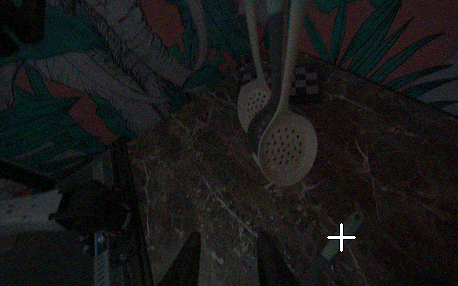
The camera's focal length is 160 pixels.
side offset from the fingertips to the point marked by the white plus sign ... right by 20 cm
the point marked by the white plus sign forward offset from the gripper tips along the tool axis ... 12 cm
